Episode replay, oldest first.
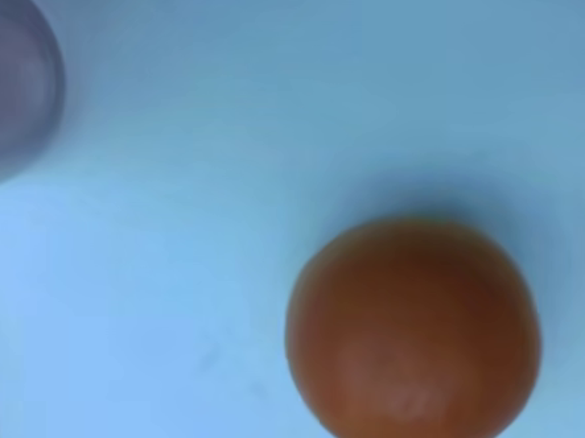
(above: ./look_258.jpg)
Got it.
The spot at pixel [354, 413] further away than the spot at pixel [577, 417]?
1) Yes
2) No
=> 2
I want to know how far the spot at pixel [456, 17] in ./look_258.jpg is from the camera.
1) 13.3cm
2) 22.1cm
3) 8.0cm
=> 2
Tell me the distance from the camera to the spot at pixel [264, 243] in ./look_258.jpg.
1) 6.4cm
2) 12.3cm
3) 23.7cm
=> 3
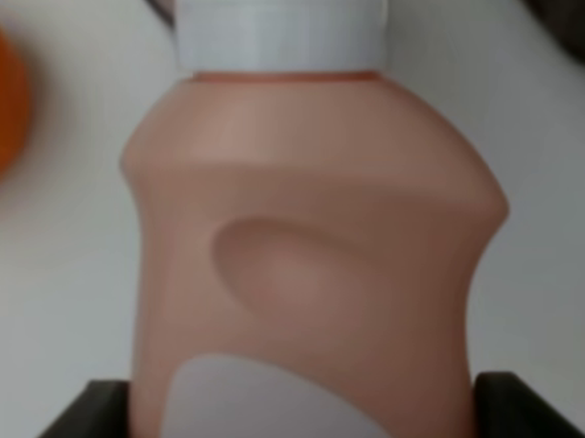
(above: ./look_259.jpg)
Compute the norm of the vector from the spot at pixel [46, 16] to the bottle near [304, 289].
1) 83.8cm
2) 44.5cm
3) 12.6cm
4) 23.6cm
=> 4
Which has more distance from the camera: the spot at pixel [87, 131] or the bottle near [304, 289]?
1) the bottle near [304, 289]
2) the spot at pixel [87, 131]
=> 2
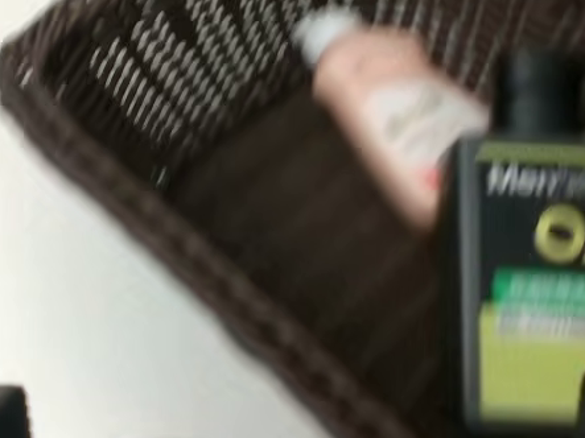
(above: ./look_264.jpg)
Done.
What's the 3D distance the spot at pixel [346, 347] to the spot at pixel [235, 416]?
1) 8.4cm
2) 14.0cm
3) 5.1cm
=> 3
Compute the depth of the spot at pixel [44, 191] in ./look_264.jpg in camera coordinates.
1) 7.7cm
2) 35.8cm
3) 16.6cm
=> 2
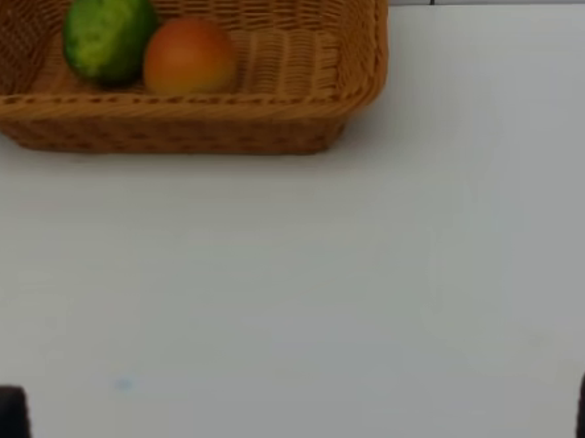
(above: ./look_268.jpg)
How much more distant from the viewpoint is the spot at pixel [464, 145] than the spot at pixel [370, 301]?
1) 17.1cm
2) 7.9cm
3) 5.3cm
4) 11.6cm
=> 2
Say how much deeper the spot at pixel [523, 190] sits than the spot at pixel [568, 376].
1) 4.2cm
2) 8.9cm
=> 2
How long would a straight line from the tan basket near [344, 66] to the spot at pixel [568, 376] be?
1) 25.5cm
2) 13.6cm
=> 1
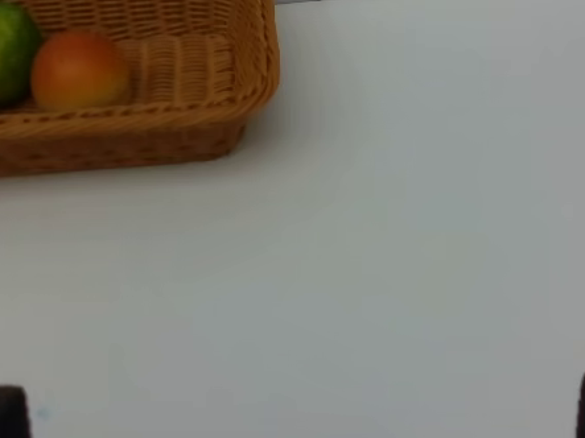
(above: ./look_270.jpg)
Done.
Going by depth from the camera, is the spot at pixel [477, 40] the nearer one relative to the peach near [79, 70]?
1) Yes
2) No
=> 2
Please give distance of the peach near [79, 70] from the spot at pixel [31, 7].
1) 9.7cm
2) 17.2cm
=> 1
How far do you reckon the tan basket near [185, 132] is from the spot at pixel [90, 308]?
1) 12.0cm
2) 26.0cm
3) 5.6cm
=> 1
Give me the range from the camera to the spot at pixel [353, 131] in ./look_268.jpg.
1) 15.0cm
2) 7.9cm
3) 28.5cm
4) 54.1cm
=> 4
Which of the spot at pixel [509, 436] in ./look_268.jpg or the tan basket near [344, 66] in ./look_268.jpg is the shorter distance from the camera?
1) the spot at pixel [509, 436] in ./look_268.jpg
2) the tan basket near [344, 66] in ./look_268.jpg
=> 1
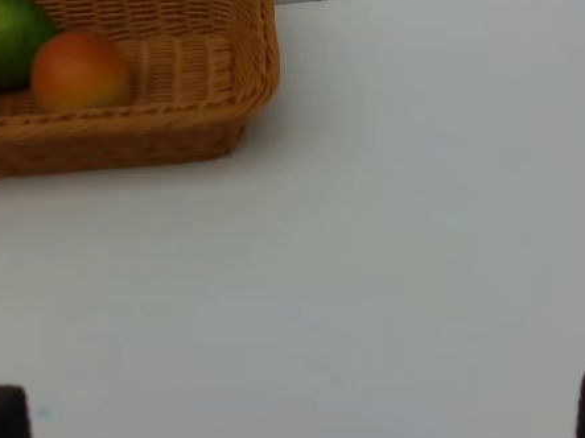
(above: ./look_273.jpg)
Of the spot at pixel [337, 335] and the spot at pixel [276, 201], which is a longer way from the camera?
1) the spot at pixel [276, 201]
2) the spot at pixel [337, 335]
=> 1
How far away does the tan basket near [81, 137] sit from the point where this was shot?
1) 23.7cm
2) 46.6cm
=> 2
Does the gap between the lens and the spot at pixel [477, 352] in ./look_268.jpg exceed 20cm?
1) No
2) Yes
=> 2
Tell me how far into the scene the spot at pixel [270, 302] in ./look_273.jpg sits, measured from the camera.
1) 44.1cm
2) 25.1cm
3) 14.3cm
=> 1
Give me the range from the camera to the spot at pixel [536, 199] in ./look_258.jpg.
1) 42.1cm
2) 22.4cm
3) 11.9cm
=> 2
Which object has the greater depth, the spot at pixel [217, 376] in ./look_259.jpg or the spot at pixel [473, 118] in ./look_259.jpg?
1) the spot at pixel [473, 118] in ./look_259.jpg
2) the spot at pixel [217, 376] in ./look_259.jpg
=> 1
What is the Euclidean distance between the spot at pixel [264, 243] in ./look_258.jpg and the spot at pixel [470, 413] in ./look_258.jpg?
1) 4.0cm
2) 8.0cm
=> 2
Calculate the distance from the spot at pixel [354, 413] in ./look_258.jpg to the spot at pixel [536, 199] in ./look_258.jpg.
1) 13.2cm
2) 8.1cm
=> 2
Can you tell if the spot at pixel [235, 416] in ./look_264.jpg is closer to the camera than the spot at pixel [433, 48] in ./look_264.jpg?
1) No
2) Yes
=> 2
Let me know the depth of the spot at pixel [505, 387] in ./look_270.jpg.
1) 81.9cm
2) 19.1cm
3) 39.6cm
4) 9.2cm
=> 3
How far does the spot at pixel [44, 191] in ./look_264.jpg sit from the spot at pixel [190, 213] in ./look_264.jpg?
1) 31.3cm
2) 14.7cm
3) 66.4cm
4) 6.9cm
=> 4
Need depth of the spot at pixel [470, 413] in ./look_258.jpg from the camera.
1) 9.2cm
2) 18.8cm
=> 2
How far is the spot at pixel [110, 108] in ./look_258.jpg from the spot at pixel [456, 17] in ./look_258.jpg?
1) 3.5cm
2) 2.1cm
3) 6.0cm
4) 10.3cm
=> 4
